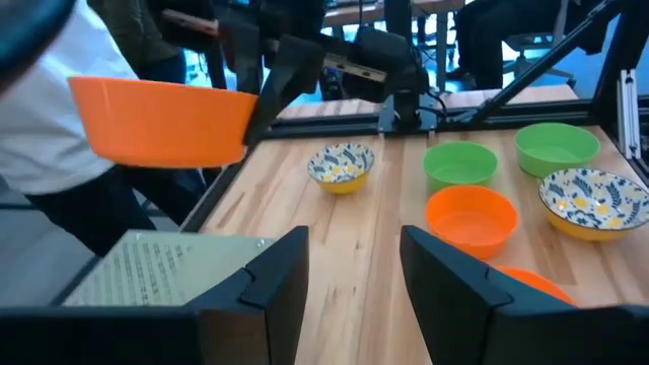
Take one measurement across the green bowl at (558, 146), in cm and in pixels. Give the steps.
Physical size: about 12.5 cm
Edge pixels: (517, 156), (595, 136)
Size in pixels = sqrt((595 - 517)^2 + (156 - 136)^2) = 81 px
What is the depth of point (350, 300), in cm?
43.8
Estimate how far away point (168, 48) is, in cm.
151.2
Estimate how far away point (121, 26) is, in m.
1.35
